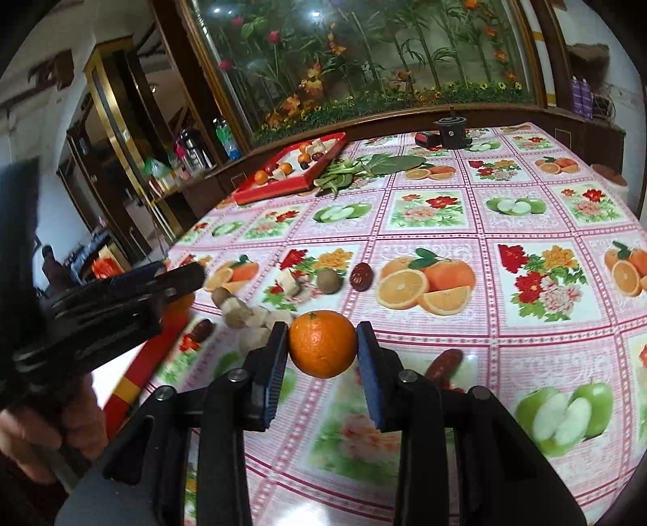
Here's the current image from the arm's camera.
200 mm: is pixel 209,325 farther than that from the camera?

yes

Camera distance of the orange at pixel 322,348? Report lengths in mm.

103

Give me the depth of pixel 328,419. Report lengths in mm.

142

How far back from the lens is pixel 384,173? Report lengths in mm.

406

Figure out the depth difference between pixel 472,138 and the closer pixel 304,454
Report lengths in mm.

305

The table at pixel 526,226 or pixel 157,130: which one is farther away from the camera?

pixel 157,130

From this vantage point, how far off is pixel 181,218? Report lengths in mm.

2021

